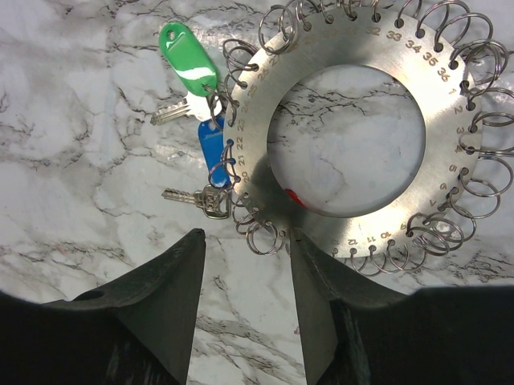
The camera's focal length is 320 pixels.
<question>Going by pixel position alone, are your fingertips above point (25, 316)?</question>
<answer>Yes.</answer>
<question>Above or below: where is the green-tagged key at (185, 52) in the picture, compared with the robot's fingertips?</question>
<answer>Above.</answer>
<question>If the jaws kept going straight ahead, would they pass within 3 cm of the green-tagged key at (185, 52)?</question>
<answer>No.</answer>
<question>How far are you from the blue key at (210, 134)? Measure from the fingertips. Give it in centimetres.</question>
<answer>8.5 cm.</answer>
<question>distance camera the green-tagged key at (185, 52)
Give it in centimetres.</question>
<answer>19.1 cm.</answer>
